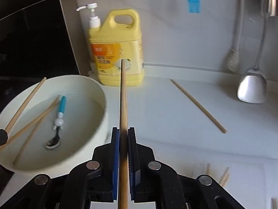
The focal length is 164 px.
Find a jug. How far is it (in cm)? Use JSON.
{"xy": [116, 47], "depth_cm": 40.5}
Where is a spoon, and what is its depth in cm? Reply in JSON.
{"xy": [58, 119], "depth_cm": 35.2}
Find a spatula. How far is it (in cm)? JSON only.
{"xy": [251, 90], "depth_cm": 33.3}
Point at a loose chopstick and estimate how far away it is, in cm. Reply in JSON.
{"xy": [198, 105], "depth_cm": 38.1}
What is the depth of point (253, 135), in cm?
28.0
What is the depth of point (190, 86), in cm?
44.8
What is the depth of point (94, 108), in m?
0.391
